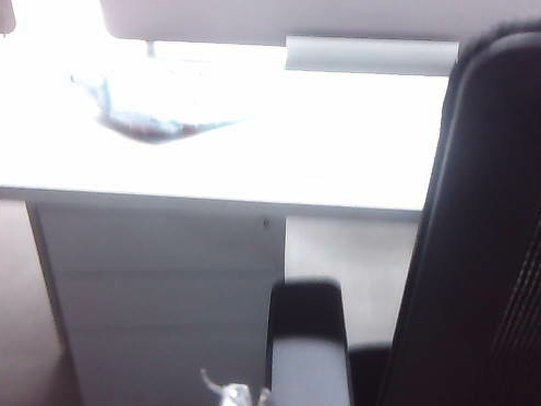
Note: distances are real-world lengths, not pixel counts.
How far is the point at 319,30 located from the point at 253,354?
70.9 cm

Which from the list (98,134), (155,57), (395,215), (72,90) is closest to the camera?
(395,215)

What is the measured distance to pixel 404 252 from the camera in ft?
5.91

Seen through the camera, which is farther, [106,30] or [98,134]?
[106,30]

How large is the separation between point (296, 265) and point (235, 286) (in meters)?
0.83

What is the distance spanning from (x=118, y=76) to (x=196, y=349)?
52.5 cm

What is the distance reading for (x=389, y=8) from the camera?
1071 millimetres

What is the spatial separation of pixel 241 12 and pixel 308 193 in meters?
0.69

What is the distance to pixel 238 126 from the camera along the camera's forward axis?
0.74m

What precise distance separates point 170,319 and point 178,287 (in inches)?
2.95

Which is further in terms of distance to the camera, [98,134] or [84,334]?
[84,334]

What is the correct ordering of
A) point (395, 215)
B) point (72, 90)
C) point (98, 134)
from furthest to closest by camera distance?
point (72, 90) > point (98, 134) > point (395, 215)

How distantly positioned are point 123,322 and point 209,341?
163 millimetres

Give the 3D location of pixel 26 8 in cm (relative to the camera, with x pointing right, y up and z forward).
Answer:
(-55.5, 44.5, 117.6)

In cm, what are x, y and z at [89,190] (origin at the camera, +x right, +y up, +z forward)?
(-19.7, 1.4, 55.5)

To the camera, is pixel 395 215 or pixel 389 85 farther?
pixel 389 85

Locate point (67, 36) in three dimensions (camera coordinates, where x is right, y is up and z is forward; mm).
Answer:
(-491, 403, 1243)

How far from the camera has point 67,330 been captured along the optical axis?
0.95 meters

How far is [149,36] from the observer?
115.2 centimetres

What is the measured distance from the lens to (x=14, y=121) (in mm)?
738

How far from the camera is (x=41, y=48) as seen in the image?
114.7cm

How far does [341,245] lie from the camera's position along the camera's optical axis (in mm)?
1836

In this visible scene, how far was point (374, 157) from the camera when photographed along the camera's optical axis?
0.64 meters
